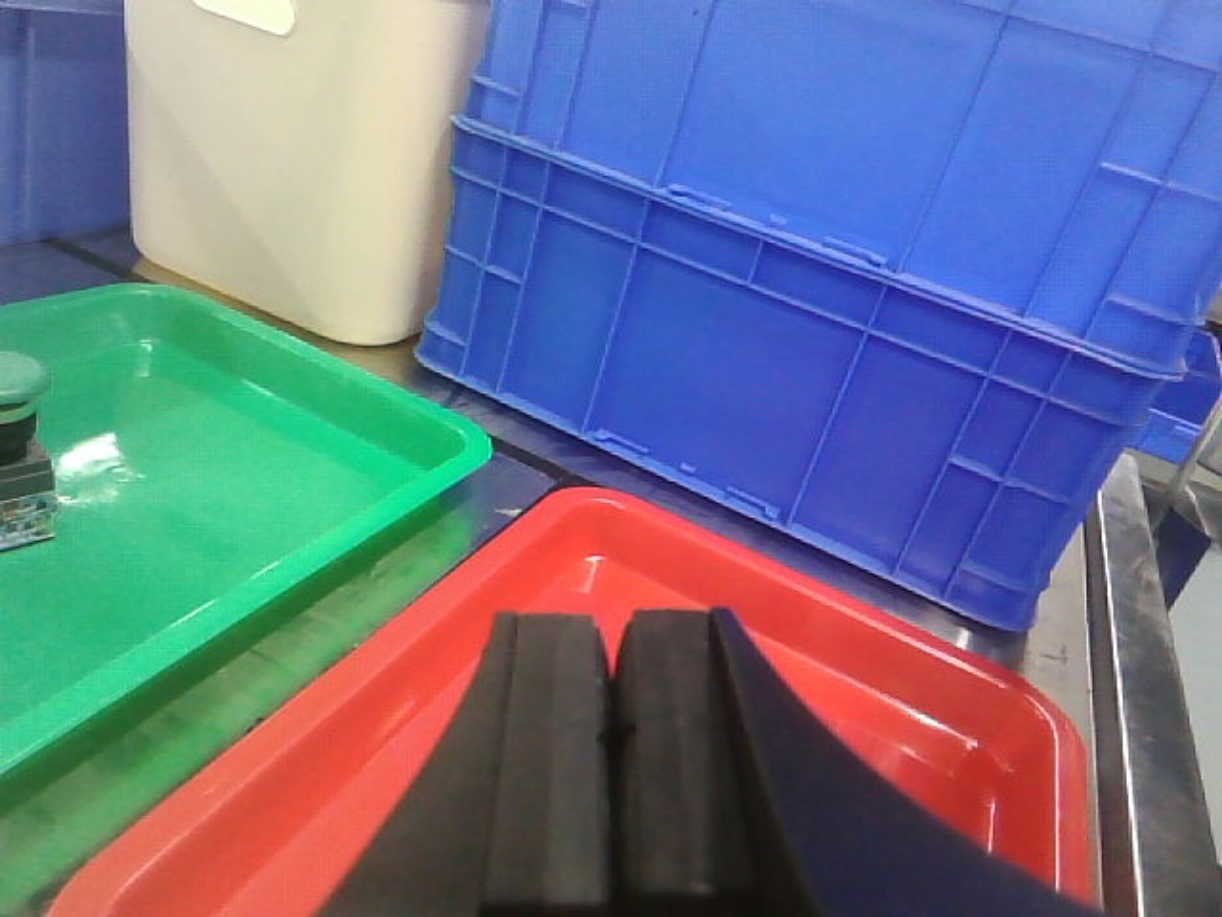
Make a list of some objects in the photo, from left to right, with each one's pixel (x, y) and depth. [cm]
blue plastic crate: [63, 146], 63.1 cm
green tray: [212, 461], 46.7 cm
red tray: [277, 820], 28.8 cm
beige plastic container: [291, 157], 57.1 cm
blue plastic crate: [951, 453], 48.8 cm
blue plastic crate: [1045, 163], 43.6 cm

